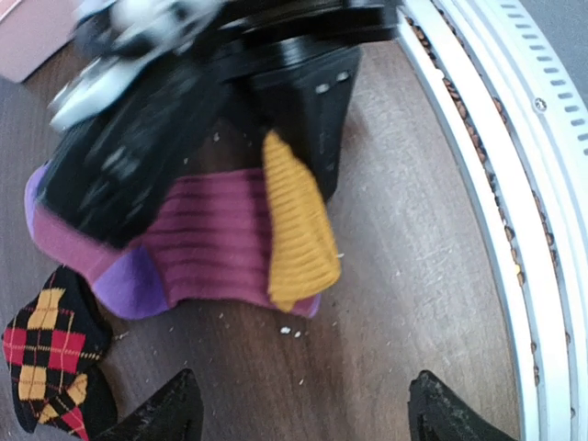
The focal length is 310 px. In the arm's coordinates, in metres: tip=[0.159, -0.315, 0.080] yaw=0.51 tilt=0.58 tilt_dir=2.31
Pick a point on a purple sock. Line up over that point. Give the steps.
Purple sock: pixel (205, 248)
Going straight down, the gripper lands at: (324, 342)
Error right in the picture ≈ -0.068 m
Error up in the picture ≈ 0.052 m
Picture right, in the arm's axes = (cos(yaw), sin(yaw)) = (cos(0.51), sin(0.51)) = (0.873, 0.488)
Picture up, in the arm's axes = (-sin(yaw), cos(yaw)) = (-0.488, 0.873)
Move = error right · picture right + error up · picture up = -0.068 · (0.873, 0.488) + 0.052 · (-0.488, 0.873) = (-0.085, 0.012) m
Goal = tip + move = (0.159, -0.315) + (-0.085, 0.012) = (0.074, -0.303) m
Distance to move = √((-0.085)² + 0.012²) = 0.086 m
Lined up already (within 0.02 m)? 0.086 ≥ 0.02, so no
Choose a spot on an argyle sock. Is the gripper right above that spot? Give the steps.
Argyle sock: pixel (83, 412)
Going straight down, the gripper lands at: (324, 342)
Error right in the picture ≈ -0.169 m
Error up in the picture ≈ -0.071 m
Picture right, in the arm's axes = (cos(yaw), sin(yaw)) = (cos(0.51), sin(0.51)) = (0.873, 0.488)
Picture up, in the arm's axes = (-sin(yaw), cos(yaw)) = (-0.488, 0.873)
Move = error right · picture right + error up · picture up = -0.169 · (0.873, 0.488) + (-0.071) · (-0.488, 0.873) = (-0.113, -0.144) m
Goal = tip + move = (0.159, -0.315) + (-0.113, -0.144) = (0.046, -0.459) m
Distance to move = √((-0.113)² + (-0.144)²) = 0.183 m
Lined up (within 0.02 m)? 0.183 ≥ 0.02, so no
